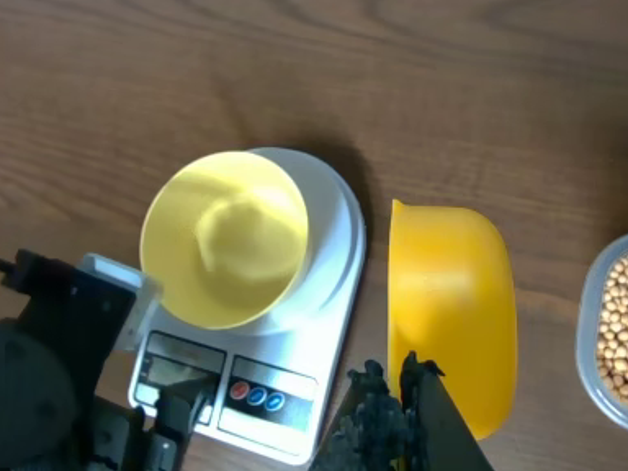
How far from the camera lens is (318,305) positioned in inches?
14.92

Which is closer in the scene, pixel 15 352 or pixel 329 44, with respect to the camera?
pixel 15 352

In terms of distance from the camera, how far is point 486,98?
0.414m

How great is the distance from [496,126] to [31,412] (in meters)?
0.351

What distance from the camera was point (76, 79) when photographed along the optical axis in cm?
54.6

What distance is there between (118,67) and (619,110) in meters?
0.453

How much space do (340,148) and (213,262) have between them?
5.45 inches

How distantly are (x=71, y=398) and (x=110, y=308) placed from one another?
80mm

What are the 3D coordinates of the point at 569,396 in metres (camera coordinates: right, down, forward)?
(0.175, 0.110, 0.345)

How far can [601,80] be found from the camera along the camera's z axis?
39.0cm

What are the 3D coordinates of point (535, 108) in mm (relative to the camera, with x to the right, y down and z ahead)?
(176, -101, 400)

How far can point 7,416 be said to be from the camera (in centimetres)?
19.5

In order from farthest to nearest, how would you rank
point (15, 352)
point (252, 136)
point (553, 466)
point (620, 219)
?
point (252, 136)
point (620, 219)
point (553, 466)
point (15, 352)

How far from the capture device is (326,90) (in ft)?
1.506

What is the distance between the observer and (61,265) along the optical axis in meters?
0.290

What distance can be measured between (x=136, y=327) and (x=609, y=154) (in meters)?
0.344

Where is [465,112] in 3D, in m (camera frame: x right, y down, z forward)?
(0.123, -0.100, 0.417)

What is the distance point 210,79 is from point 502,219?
293mm

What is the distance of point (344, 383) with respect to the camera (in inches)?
15.51

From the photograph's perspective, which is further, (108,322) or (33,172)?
(33,172)

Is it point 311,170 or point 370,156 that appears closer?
point 311,170

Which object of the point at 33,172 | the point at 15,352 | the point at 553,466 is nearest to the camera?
the point at 15,352

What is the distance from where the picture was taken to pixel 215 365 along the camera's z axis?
0.406m
